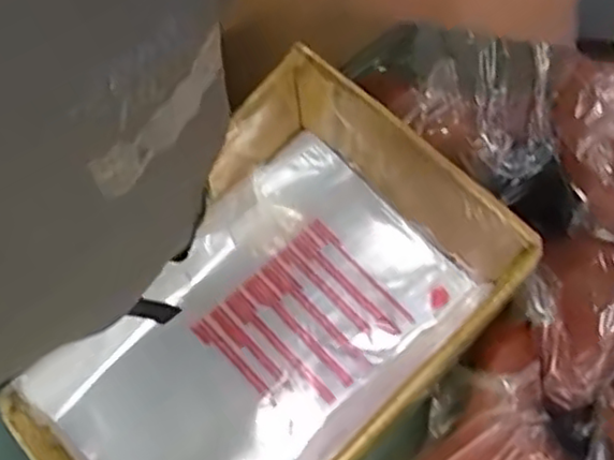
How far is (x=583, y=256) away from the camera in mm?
642

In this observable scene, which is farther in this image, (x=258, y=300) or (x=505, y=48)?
(x=258, y=300)

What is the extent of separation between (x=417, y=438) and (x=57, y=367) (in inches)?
13.99

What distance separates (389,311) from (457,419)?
13.5cm

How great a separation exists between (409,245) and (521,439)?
0.231 metres

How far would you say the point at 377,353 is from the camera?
2.374 ft

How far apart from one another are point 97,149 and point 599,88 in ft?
1.357

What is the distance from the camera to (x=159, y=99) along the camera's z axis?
31.1 cm

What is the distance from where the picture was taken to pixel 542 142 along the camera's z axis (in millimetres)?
641

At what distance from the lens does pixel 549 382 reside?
2.087ft

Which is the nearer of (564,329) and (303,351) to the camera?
(564,329)

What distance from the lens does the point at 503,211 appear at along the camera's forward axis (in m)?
0.585

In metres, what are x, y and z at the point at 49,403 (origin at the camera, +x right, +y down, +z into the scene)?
(-0.241, 0.166, 0.712)

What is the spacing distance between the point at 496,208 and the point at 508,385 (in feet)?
0.514

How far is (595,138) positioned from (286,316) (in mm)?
357

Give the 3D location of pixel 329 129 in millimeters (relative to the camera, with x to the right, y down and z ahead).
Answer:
(26, -103, 737)

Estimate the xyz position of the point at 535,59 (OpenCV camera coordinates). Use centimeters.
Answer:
(20.9, -15.5, 63.5)

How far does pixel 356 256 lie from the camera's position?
758mm

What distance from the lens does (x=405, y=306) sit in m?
0.732

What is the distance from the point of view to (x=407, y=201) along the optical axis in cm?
69.7

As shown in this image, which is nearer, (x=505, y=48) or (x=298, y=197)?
(x=505, y=48)
